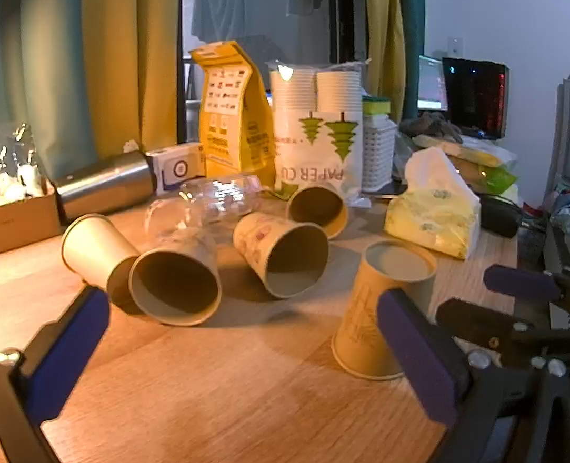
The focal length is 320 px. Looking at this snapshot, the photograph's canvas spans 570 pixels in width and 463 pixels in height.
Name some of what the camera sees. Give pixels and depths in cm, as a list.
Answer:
- yellow bag (232,112): 49.0 cm
- steel flask (109,191): 43.0 cm
- paper-cup pack (319,133): 46.8 cm

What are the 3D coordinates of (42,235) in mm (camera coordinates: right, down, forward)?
(-328, 13, 353)

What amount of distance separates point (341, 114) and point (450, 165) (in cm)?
17.5

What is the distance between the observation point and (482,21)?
1507mm

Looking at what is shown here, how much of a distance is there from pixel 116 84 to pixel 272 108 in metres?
0.257

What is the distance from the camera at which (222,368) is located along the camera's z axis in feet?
0.711

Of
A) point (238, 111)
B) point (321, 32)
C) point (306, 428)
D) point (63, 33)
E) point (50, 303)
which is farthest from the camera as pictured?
point (321, 32)

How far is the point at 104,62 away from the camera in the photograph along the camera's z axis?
386 millimetres

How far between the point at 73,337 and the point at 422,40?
1.614 meters

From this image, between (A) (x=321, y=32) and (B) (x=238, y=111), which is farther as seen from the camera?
(A) (x=321, y=32)

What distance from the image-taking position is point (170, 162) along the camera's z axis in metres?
0.544

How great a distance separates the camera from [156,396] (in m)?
0.185

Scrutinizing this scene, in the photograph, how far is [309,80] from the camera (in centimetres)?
45.9

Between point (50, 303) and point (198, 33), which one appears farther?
point (198, 33)

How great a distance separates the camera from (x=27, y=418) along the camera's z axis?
4.3 cm

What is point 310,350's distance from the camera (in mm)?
239

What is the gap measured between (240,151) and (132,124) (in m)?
0.194

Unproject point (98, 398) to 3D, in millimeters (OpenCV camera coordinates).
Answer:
(-120, 118, 172)
